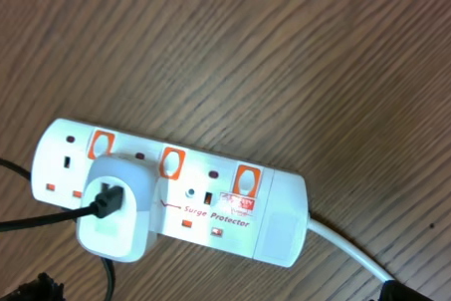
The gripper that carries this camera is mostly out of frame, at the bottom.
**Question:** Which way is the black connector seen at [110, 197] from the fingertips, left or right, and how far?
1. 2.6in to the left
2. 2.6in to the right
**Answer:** 1. 2.6in to the left

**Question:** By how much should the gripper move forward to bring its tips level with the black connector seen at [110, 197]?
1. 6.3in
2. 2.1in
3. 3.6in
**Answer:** 3. 3.6in

